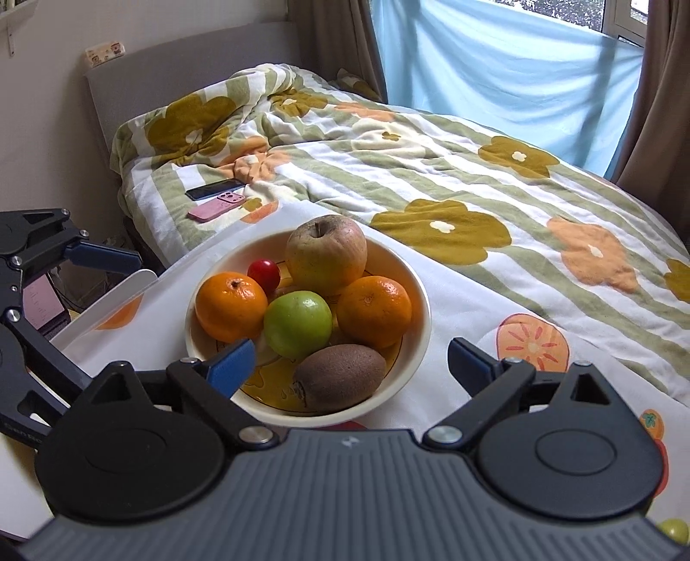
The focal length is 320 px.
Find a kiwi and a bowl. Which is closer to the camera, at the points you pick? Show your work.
Kiwi: pixel (340, 375), depth ≈ 20.3 cm
Bowl: pixel (414, 276), depth ≈ 27.3 cm
Depths: 20.3 < 27.3
Answer: kiwi
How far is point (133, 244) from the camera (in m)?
1.127
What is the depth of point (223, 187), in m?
0.815
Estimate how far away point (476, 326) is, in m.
0.278
